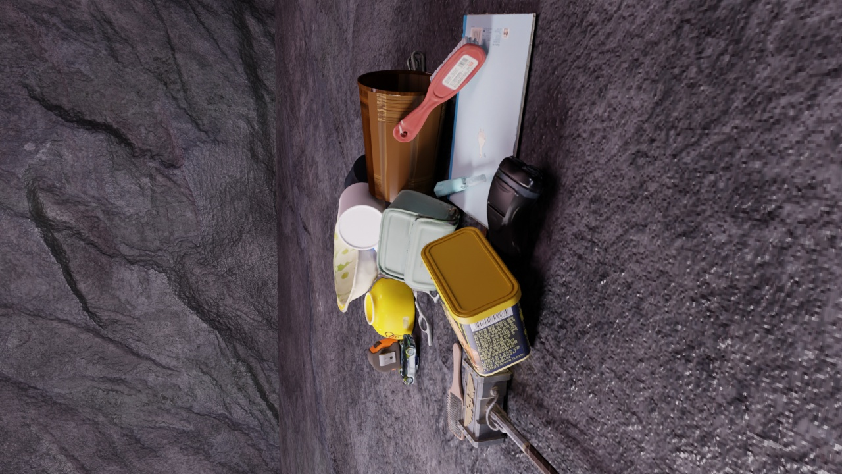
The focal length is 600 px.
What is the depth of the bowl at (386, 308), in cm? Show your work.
Edge pixels: (389, 278), (389, 337)
True size parallel to the image plane ≈ 10.5 cm
Apparent size = 337 - 278 = 59 px
Distance = focal length × true size / apparent size = 600 × 10.5 / 59 = 106.8 cm
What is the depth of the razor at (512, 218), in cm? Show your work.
Edge pixels: (531, 164), (508, 265)
True size parallel to the image plane ≈ 11.3 cm
Apparent size = √((531 - 508)² + (265 - 164)²) = 104 px
Distance = focal length × true size / apparent size = 600 × 11.3 / 104 = 65.2 cm
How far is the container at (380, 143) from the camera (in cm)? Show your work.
Edge pixels: (376, 71), (389, 202)
True size parallel to the image plane ≈ 19.4 cm
Apparent size = √((389 - 376)² + (202 - 71)²) = 132 px
Distance = focal length × true size / apparent size = 600 × 19.4 / 132 = 88.2 cm
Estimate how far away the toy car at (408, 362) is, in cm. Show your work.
Edge pixels: (408, 334), (408, 384)
True size parallel to the image plane ≈ 8.5 cm
Apparent size = 384 - 334 = 50 px
Distance = focal length × true size / apparent size = 600 × 8.5 / 50 = 102.0 cm
